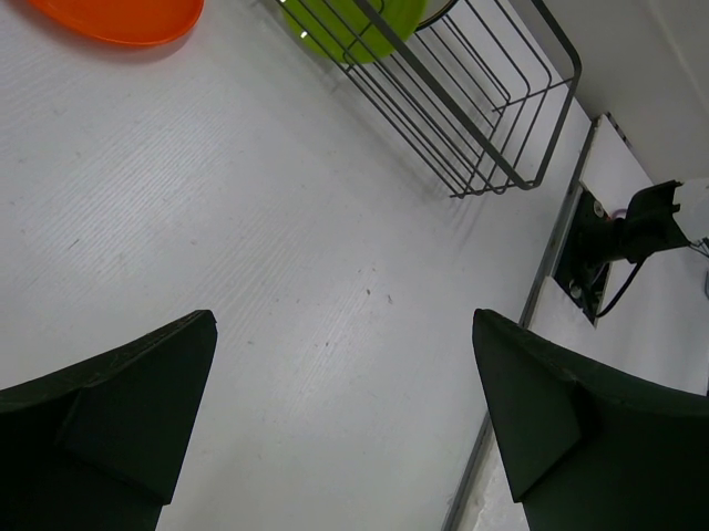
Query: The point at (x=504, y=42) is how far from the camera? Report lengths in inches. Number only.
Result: 25.4
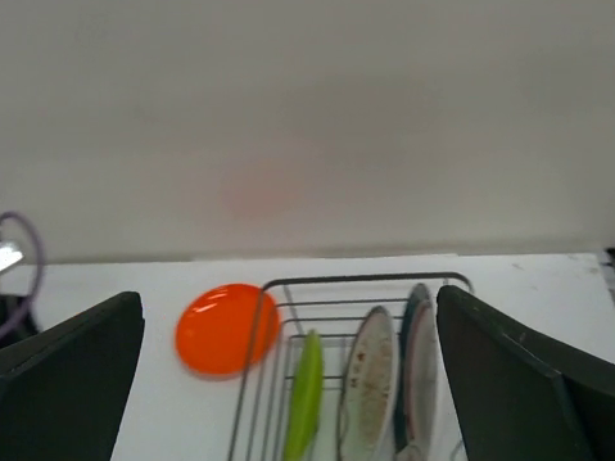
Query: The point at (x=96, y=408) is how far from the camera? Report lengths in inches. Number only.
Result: 4.5
